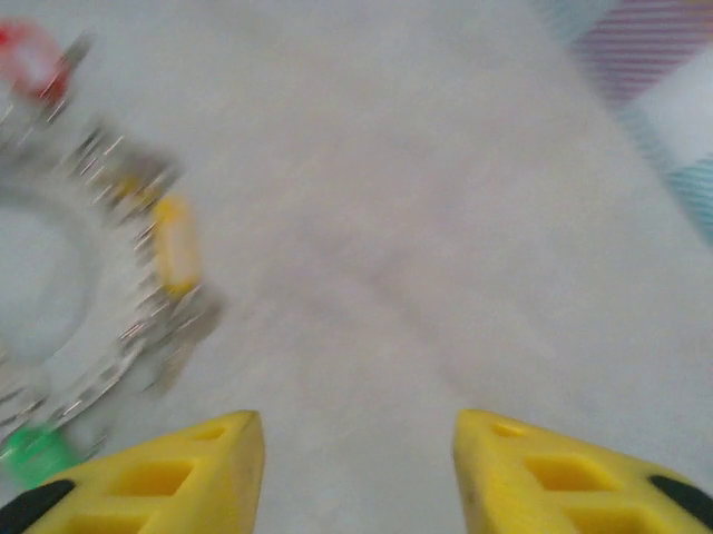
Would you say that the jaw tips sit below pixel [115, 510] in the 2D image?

No.

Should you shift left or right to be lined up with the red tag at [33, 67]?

Left.

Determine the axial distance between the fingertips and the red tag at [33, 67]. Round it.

7 in.

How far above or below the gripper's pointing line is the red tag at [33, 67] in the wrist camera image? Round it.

Up: 3 in.

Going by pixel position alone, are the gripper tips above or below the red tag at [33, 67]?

Below.

